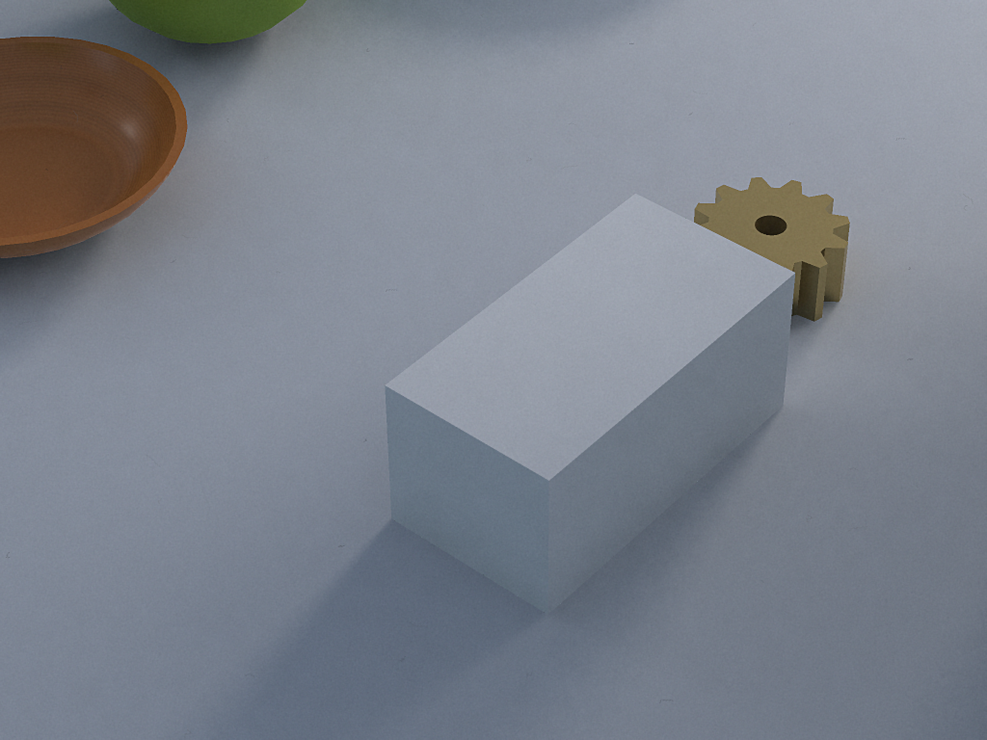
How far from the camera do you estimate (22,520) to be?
23.58 inches

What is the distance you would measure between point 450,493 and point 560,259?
0.218ft

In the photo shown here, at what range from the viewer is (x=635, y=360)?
57.5 centimetres

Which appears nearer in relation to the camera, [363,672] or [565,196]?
[363,672]

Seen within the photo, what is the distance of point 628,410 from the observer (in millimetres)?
563

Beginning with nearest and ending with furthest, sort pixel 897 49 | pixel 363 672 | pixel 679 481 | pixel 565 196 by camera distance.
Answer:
pixel 363 672 < pixel 679 481 < pixel 565 196 < pixel 897 49

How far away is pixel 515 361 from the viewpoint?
0.575 m

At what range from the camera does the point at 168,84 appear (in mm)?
697

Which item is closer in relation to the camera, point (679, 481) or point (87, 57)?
point (679, 481)

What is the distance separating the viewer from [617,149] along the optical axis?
706mm

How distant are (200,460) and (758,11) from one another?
9.67 inches

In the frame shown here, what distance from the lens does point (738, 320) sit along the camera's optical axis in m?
0.586

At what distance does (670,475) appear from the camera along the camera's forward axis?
1.947ft

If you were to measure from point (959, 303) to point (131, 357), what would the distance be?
0.704ft

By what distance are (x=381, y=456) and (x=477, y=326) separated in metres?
0.049

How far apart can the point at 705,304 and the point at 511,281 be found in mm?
87

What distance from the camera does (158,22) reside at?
0.722 meters

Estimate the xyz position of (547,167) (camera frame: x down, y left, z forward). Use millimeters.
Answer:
(-56, -15, 701)

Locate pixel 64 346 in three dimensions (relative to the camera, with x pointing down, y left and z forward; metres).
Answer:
(-0.006, 0.110, 0.646)

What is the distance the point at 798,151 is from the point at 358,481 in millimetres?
176

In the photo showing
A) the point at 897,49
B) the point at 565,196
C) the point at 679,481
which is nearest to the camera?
the point at 679,481

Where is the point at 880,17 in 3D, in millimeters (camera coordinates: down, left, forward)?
(-106, -116, 754)
